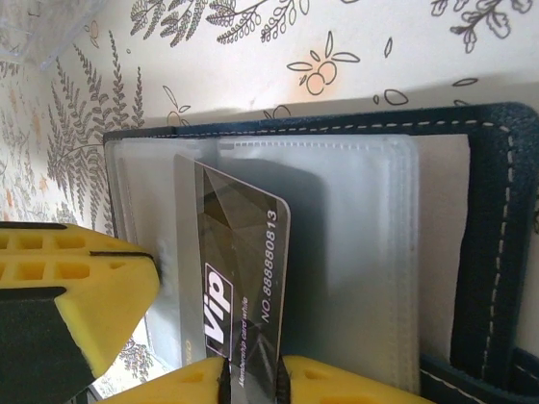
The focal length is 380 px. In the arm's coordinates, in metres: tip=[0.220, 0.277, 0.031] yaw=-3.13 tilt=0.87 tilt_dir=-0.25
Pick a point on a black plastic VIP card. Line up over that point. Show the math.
Black plastic VIP card: at (236, 278)
Going straight down, the gripper lands at: (261, 369)
Offset right in the image ≈ -0.010 m
Offset up in the image ≈ 0.021 m
Image right, in the arm's axes = (cos(yaw), sin(yaw)) = (cos(-3.13), sin(-3.13)) = (-1.000, -0.012)
Image up, in the arm's axes = (-sin(yaw), cos(yaw)) = (0.012, -1.000)
Move = offset right · image right + offset up · image up = -0.010 · (-1.000, -0.012) + 0.021 · (0.012, -1.000) = (0.010, -0.021) m
Target = tip + move = (0.220, 0.277) + (0.010, -0.021) = (0.230, 0.256) m
Distance to move = √(0.010² + (-0.021)²) = 0.023 m
Lined up before the move (within 0.02 m)? 0.023 ≥ 0.02, so no
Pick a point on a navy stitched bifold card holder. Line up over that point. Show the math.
Navy stitched bifold card holder: at (497, 241)
Going straight down, the gripper lands at: (261, 369)
Offset right in the image ≈ 0.042 m
Offset up in the image ≈ 0.039 m
Image right, in the arm's axes = (cos(yaw), sin(yaw)) = (cos(-3.13), sin(-3.13)) = (-1.000, -0.012)
Image up, in the arm's axes = (-sin(yaw), cos(yaw)) = (0.012, -1.000)
Move = offset right · image right + offset up · image up = 0.042 · (-1.000, -0.012) + 0.039 · (0.012, -1.000) = (-0.042, -0.040) m
Target = tip + move = (0.220, 0.277) + (-0.042, -0.040) = (0.178, 0.237) m
Distance to move = √((-0.042)² + (-0.040)²) = 0.058 m
Lined up before the move (within 0.02 m)? 0.058 ≥ 0.02, so no
